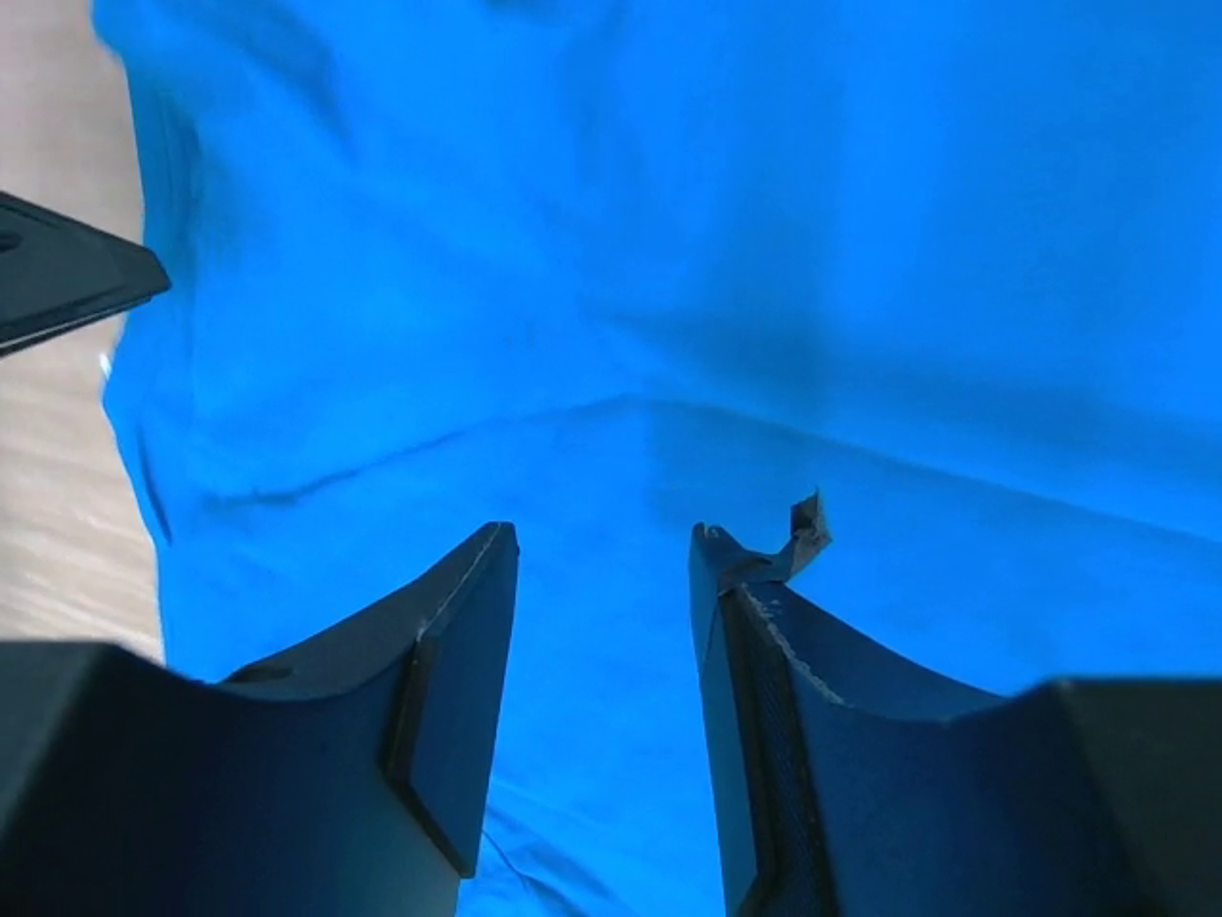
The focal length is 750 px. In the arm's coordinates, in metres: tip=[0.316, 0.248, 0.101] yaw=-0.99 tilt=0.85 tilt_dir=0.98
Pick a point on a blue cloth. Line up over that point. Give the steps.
Blue cloth: pixel (604, 276)
Where the gripper would land: (711, 492)
Error right in the picture ≈ -0.032 m
Error up in the picture ≈ 0.063 m
Picture right, in the arm's axes = (cos(yaw), sin(yaw)) = (cos(-0.99), sin(-0.99)) = (0.549, -0.836)
Picture up, in the arm's axes = (-sin(yaw), cos(yaw)) = (0.836, 0.549)
Move = error right × picture right + error up × picture up = -0.032 × (0.549, -0.836) + 0.063 × (0.836, 0.549) = (0.035, 0.061) m
Goal = tip + move = (0.316, 0.248) + (0.035, 0.061) = (0.351, 0.309) m
Distance to move = √(0.035² + 0.061²) = 0.070 m
Already lined up (within 0.02 m)? 0.070 ≥ 0.02, so no
